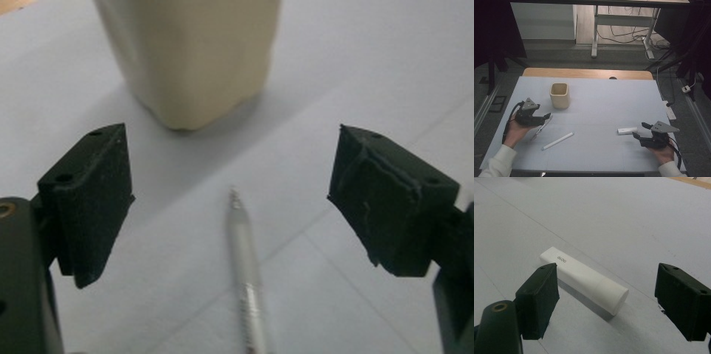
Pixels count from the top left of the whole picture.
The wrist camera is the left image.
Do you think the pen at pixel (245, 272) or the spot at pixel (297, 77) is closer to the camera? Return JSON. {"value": "pen at pixel (245, 272)"}
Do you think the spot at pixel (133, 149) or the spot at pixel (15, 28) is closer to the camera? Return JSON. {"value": "spot at pixel (133, 149)"}
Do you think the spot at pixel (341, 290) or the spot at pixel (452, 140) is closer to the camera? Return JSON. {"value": "spot at pixel (341, 290)"}
